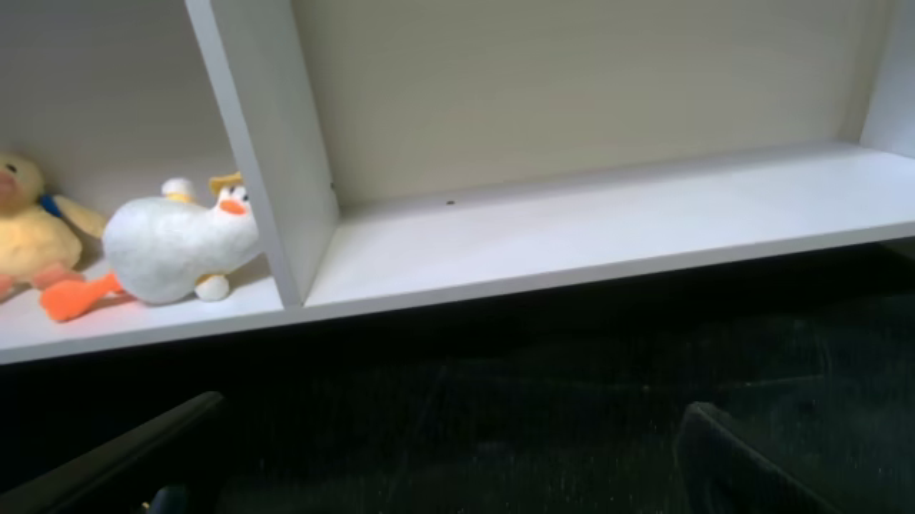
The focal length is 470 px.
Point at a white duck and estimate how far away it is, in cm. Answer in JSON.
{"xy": [179, 243], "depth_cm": 31.4}
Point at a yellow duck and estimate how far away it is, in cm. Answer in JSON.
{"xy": [39, 243], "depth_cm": 37.7}
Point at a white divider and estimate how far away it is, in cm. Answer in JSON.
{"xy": [246, 30], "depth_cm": 28.5}
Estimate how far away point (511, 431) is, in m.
0.311
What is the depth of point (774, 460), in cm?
7.2
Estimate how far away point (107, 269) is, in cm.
38.9
